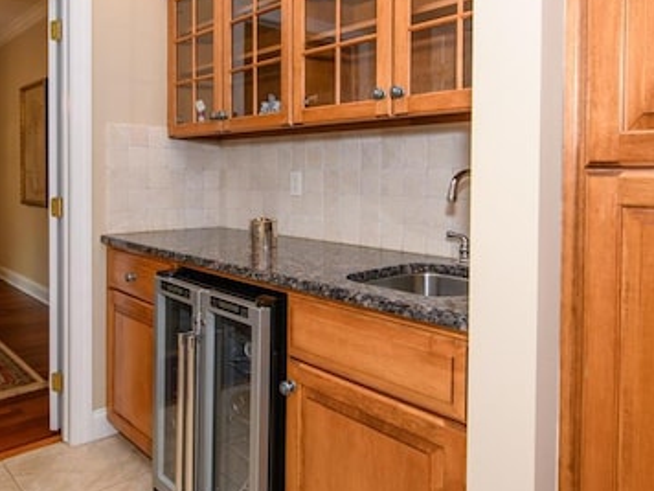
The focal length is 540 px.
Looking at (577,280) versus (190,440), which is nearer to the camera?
(577,280)

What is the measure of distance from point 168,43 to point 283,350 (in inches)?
68.7

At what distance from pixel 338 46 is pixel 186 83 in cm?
97

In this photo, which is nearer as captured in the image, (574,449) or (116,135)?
(574,449)

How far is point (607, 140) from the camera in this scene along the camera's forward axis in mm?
996

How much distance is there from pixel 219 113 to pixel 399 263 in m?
1.02

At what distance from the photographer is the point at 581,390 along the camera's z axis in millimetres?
1080

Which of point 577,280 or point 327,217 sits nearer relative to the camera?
point 577,280

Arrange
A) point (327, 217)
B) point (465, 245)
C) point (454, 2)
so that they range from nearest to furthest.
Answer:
1. point (454, 2)
2. point (465, 245)
3. point (327, 217)

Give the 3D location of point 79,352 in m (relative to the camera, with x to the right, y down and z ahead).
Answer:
(-1.10, 0.46, 2.39)

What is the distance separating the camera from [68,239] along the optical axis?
2302mm

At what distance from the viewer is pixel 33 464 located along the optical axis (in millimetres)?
2241

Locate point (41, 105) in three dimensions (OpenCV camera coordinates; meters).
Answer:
(-2.55, -1.25, 4.55)

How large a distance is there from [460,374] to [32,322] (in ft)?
12.9

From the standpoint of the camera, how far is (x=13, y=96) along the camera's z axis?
5101 millimetres

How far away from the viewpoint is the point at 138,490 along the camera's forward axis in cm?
211

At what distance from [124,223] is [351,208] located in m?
1.08

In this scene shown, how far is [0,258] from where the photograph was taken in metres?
5.65

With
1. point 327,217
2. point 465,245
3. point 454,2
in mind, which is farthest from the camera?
point 327,217

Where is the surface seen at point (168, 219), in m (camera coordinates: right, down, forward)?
(-0.79, -0.13, 2.63)

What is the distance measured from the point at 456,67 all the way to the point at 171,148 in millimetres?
1585

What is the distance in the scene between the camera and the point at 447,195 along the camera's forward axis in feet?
6.08

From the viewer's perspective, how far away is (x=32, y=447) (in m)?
2.36
